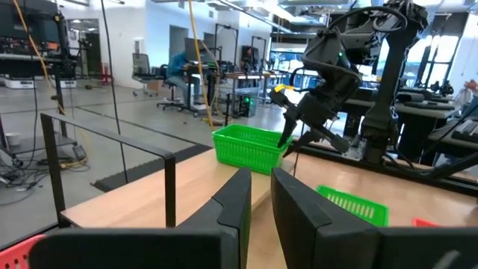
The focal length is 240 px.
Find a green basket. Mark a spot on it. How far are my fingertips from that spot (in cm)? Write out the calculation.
Where the fingertips would meet: pixel (263, 179), depth ~ 11.0 cm
Green basket: pixel (244, 143), depth ~ 49.2 cm
Forward = object depth - fingertip depth = 49.2 - 11.0 = 38.2 cm
Right of the fingertips ~ -0.3 cm
Down from the fingertips ~ -0.6 cm
Total distance = sqrt(forward**2 + right**2 + down**2) = sqrt(38.2**2 + (-0.3)**2 + (-0.6)**2) = 38.2 cm
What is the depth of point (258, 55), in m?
4.62
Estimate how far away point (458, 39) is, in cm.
350.7
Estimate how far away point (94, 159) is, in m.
2.57
